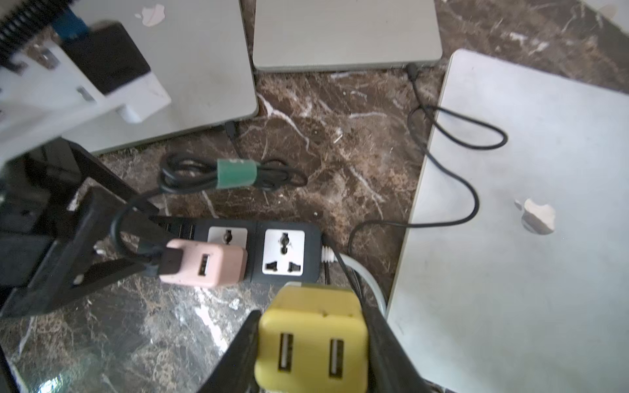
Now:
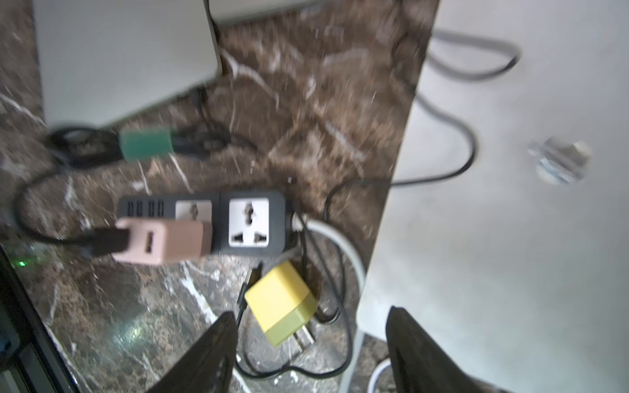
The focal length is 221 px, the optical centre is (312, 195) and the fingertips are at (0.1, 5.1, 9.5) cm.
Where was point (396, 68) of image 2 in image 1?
[409, 131]
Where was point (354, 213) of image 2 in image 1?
[374, 248]
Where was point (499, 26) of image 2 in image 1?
[489, 112]
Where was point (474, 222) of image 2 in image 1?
[478, 262]
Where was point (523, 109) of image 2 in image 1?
[509, 176]
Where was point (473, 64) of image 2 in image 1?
[472, 138]
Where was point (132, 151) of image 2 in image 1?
[224, 178]
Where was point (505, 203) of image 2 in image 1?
[500, 249]
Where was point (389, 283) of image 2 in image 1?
[409, 314]
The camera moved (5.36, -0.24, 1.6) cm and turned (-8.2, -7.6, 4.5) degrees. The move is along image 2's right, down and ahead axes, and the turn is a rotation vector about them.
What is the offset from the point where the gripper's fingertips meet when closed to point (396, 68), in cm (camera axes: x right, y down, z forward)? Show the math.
In image 1: (409, 131)
Lens distortion: small
Corrected for the turn = (409, 131) rotated by (8.2, 7.6, -4.5) degrees = (446, 79)
Disparity in x = 446 − 396 = 50 px
Pixels from centre = 446 − 312 = 134 px
Depth = (focal length × move right − pixels from centre × move ahead) ÷ disparity = (221 × 5.36 − 134 × 1.6) ÷ 50 = (1184.56 − 214.4) ÷ 50 = 970.16 ÷ 50 = 19.4 cm
Right of the camera ≈ 7.3 cm
Down from the camera ≈ -10.5 cm
Offset = (right, down, depth) − fingertips = (7.3, -10.5, 19.4) − (0.1, 5.1, 9.5) = (7.2, -15.6, 9.9) cm
Would the fingertips close on that exact spot? no
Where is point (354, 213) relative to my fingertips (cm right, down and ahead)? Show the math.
In image 1: (374, 248)
Lens distortion: small
Corrected for the turn = (374, 248) rotated by (8.2, 7.6, -4.5) degrees = (408, 211)
Disparity in x = 408 − 354 = 54 px
Pixels from centre = 408 − 312 = 96 px
Depth = (focal length × move right − pixels from centre × move ahead) ÷ disparity = (221 × 5.36 − 96 × 1.6) ÷ 54 = (1184.56 − 153.6) ÷ 54 = 1030.96 ÷ 54 = 19.1 cm
Right of the camera ≈ 3.6 cm
Down from the camera ≈ 1.4 cm
Offset = (right, down, depth) − fingertips = (3.6, 1.4, 19.1) − (0.1, 5.1, 9.5) = (3.5, -3.7, 9.6) cm
Would the fingertips close on that exact spot? no
